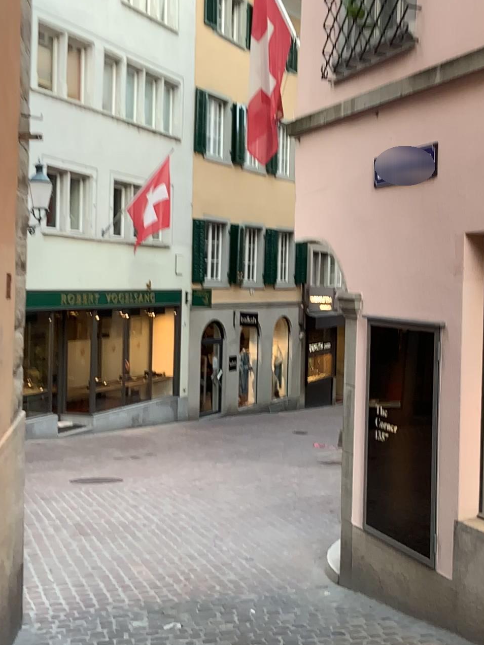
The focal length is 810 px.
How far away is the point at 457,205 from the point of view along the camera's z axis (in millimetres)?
4957

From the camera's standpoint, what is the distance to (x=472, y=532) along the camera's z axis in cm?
479

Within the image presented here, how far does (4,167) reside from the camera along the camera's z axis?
3.62 m

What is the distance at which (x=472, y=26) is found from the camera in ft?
15.6
